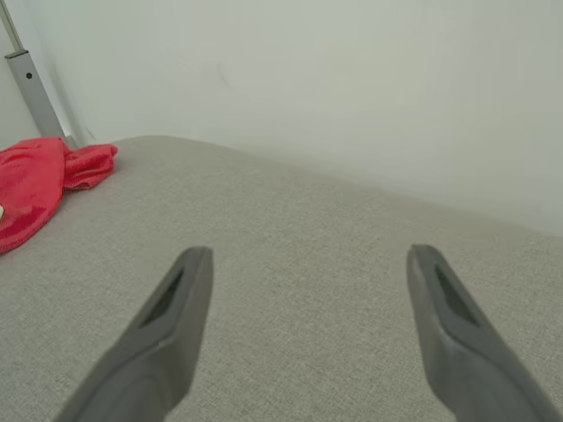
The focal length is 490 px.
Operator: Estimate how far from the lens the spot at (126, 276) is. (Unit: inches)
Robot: 14
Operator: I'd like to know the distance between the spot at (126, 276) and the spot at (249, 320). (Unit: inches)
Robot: 4
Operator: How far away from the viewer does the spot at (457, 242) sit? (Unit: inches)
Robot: 13
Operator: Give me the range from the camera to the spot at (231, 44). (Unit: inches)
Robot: 26
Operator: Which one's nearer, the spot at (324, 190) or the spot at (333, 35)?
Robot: spot at (324, 190)
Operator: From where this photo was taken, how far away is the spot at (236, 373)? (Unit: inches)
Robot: 10
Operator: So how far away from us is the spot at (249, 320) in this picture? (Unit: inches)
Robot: 12
